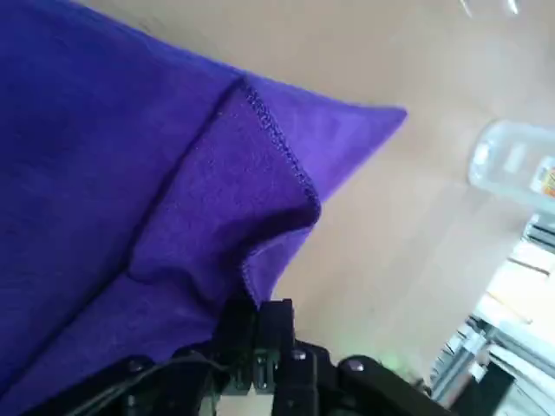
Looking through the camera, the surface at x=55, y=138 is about 0.134 meters away.
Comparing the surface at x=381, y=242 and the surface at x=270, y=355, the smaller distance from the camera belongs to the surface at x=270, y=355.
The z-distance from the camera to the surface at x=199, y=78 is 0.156 meters.
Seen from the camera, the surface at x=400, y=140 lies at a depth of 0.295 meters.
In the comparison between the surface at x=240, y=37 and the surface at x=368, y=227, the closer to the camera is the surface at x=240, y=37.
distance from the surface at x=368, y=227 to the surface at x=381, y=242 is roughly 0.043 meters
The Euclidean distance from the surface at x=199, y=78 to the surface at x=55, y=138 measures 0.066 meters.
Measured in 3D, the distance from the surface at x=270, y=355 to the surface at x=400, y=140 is 0.241 meters.
